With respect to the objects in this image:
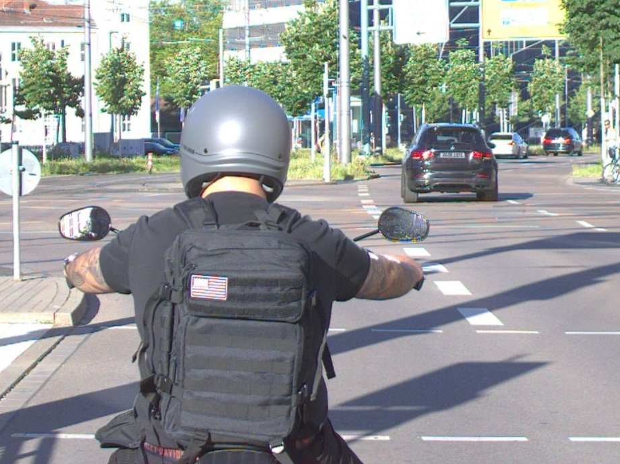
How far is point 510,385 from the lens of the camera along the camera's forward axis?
44.9 feet

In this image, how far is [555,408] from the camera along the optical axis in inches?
494

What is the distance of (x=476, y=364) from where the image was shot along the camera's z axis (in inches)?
589

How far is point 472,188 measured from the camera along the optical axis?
4712 cm

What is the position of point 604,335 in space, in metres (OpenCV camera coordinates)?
(2.18, 0.76, 17.18)

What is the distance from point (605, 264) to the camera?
24.7m

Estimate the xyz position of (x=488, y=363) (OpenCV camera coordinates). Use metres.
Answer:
(1.17, 0.86, 15.23)

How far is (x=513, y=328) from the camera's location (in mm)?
17602

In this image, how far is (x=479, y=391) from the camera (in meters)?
13.3

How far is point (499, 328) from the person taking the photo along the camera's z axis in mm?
17562

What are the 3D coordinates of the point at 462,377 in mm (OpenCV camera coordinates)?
(925, 880, 14146)

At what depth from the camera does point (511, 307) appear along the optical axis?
1947 cm
